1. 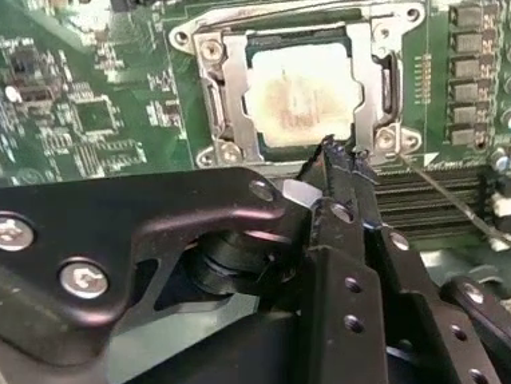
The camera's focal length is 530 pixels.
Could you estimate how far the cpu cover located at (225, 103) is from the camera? Maybe 22.8cm.
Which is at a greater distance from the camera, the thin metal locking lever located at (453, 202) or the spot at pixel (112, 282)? Probably the thin metal locking lever located at (453, 202).
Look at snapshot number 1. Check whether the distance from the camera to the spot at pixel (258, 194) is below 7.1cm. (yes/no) No
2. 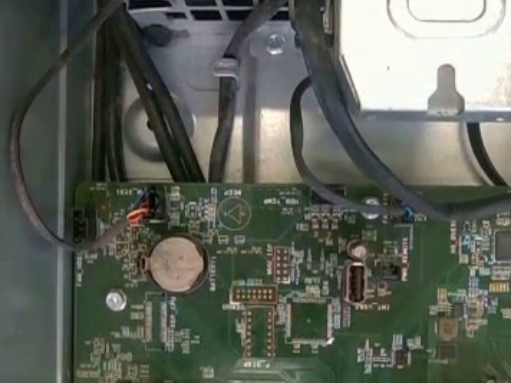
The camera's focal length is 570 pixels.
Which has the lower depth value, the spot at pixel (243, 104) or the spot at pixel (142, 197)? the spot at pixel (142, 197)
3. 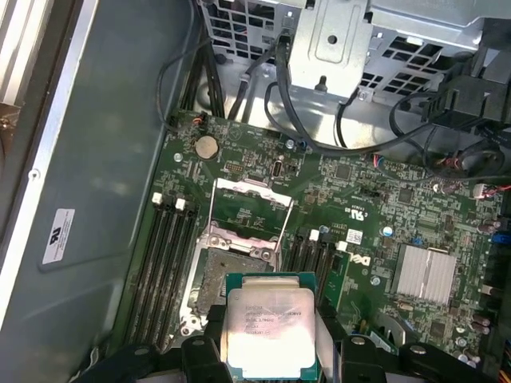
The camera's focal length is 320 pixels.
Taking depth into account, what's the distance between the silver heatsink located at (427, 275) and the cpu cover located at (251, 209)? Approximately 15.8cm.
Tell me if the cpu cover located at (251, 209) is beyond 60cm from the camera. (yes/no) No
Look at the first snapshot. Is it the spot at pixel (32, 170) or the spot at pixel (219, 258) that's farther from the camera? My answer is the spot at pixel (32, 170).
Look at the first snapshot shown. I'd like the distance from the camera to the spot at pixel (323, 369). Its depth is about 6.8cm.
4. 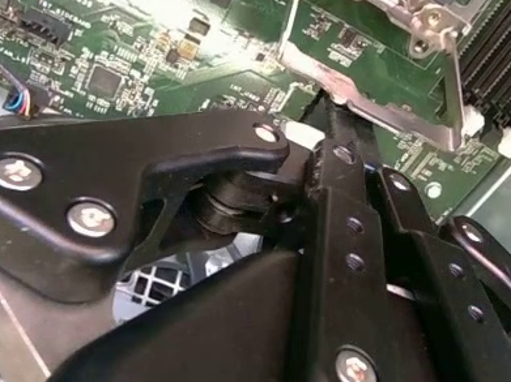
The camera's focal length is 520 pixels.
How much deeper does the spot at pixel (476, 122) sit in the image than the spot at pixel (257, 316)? About 11.5cm further away.
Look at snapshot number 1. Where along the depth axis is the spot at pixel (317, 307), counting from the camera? Depth: 8.2cm.
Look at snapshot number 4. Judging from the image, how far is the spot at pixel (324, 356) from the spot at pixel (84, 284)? Roughly 3.2cm in a straight line.
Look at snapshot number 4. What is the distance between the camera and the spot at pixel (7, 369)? About 7.0cm from the camera.
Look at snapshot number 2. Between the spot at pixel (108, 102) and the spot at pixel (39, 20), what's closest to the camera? The spot at pixel (39, 20) is the nearer one.
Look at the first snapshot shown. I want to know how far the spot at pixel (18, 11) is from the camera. About 22.0cm.
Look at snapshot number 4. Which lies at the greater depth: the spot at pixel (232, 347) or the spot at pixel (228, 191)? It's the spot at pixel (228, 191).
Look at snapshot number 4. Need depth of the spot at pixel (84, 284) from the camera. The camera is 7.0cm from the spot at pixel (84, 284).
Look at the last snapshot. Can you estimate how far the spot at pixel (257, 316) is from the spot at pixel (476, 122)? That's roughly 14.8cm.
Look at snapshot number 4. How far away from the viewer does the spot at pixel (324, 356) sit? It's about 6.3cm away.
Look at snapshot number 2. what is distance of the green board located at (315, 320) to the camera About 20.7cm from the camera.
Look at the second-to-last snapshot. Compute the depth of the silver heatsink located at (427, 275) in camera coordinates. It's about 26.3cm away.
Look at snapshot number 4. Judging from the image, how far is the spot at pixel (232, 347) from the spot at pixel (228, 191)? 4.7cm or so.
